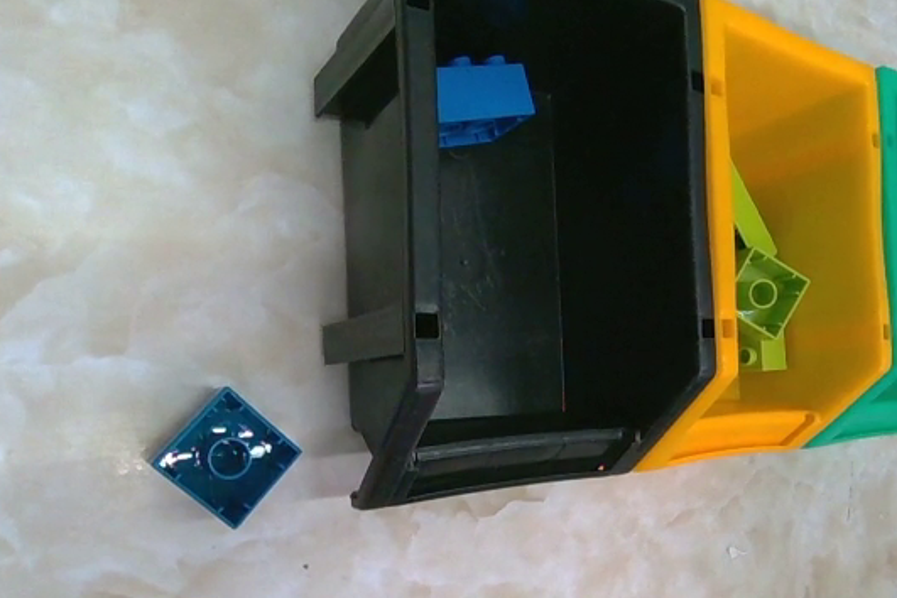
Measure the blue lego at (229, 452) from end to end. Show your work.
True size: about 3.1 cm
Endpoints: (192, 496), (261, 417)
Size in the image = sqrt((261 - 192)^2 + (496 - 417)^2) = 105 px
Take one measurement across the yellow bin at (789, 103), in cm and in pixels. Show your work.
True size: about 18.2 cm
Endpoints: (759, 450), (814, 42)
Size in the image = sqrt((814 - 759)^2 + (450 - 42)^2) = 412 px
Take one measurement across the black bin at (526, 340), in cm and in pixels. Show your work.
True size: about 12.9 cm
Endpoints: (346, 248), (707, 232)
Size in the image = sqrt((707 - 346)^2 + (248 - 232)^2) = 361 px
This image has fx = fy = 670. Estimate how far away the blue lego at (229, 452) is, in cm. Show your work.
Distance from the camera = focal length * true size / size in the image = 670 * 3.1 / 105 = 19.8 cm
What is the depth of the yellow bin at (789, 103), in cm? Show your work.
Distance from the camera = focal length * true size / size in the image = 670 * 18.2 / 412 = 29.6 cm
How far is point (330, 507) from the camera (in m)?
0.244
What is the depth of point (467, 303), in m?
0.273
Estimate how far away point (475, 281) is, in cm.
27.6
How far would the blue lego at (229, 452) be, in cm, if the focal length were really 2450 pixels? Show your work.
Distance from the camera = focal length * true size / size in the image = 2450 * 3.1 / 105 = 72.3 cm
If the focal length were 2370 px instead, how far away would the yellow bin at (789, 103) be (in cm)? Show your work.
Distance from the camera = focal length * true size / size in the image = 2370 * 18.2 / 412 = 104.7 cm
